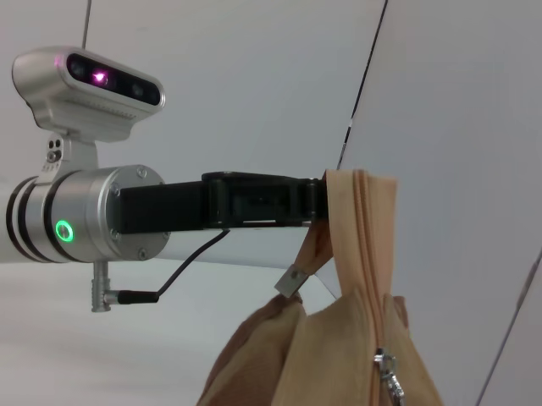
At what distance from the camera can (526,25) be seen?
0.55 metres

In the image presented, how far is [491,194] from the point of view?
56.9cm

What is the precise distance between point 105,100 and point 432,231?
0.45 metres

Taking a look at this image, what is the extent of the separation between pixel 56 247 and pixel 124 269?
0.44 meters

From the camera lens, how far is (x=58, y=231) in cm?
28.9

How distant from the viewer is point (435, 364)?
613 millimetres

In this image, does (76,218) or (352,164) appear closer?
(76,218)

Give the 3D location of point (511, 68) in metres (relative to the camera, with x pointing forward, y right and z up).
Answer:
(0.565, 0.255, 0.148)

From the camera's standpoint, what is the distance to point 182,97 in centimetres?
72.9

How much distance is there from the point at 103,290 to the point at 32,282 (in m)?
0.39

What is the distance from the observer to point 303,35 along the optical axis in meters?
0.75

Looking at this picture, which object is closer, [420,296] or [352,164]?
[420,296]

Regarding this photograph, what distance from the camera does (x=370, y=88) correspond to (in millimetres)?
798

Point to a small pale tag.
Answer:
(292, 279)

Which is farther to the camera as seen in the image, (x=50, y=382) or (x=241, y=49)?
(x=241, y=49)

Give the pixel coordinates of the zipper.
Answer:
(371, 255)

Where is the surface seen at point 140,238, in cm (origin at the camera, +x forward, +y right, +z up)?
(28.6, -7.6, -1.9)

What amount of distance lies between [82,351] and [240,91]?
0.41 m

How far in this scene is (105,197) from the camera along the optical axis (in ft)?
0.90
